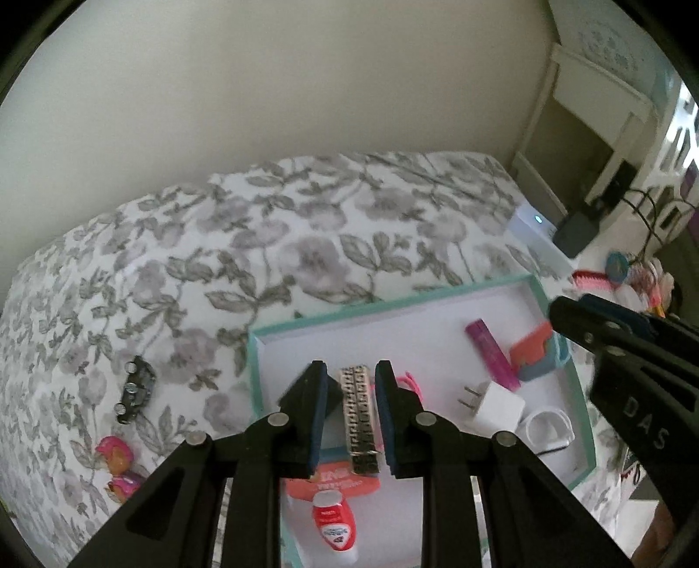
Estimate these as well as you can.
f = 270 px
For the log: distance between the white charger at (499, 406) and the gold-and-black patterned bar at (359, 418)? Looks like 11.6 centimeters.
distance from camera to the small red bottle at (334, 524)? Estimated at 13.7 centimeters.
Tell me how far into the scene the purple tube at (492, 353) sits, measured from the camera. Looks like 22.2 centimeters.
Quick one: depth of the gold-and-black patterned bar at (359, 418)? 17.4 centimeters.
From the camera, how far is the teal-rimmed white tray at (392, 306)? Roughly 23.2 centimeters from the viewpoint.
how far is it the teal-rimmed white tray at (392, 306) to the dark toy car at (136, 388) Looks like 25.6 centimeters.
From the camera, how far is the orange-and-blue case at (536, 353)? About 18.7 centimeters.
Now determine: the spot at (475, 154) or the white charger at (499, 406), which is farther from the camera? The spot at (475, 154) is further.
